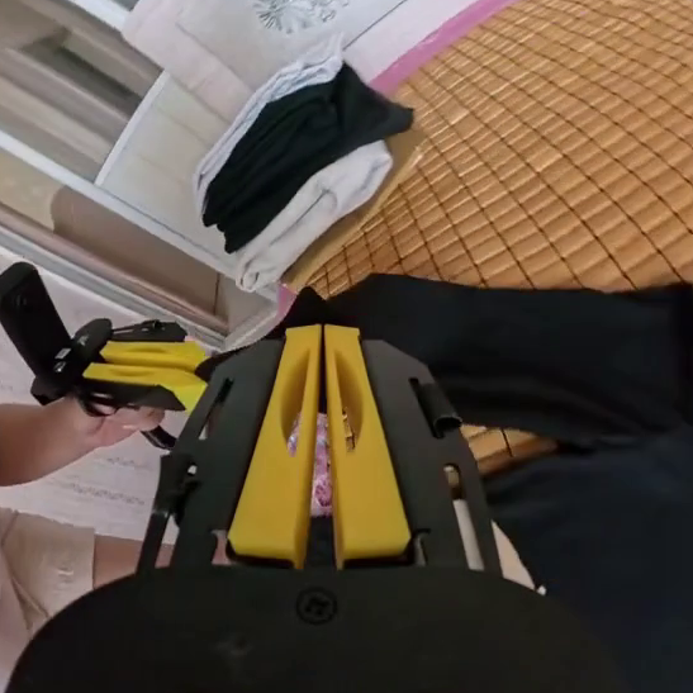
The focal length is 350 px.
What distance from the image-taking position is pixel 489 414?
21.4 cm

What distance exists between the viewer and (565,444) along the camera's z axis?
17.9 centimetres

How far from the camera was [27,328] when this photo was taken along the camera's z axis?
0.574 feet

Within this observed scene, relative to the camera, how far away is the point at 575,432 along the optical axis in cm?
17.4

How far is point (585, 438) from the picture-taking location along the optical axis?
16.8 cm
